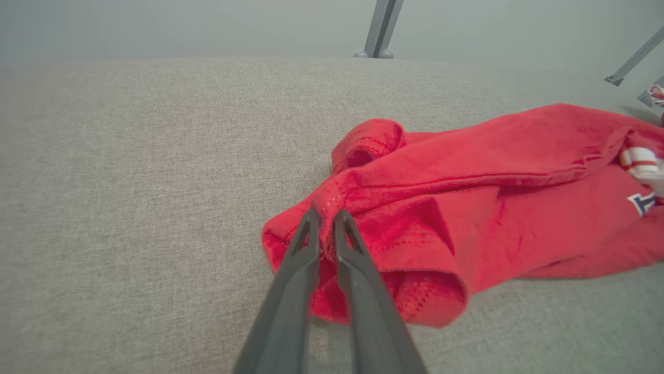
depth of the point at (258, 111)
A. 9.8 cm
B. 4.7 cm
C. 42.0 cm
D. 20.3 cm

D

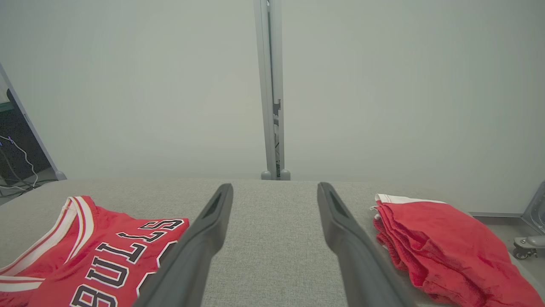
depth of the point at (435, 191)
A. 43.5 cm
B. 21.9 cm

A

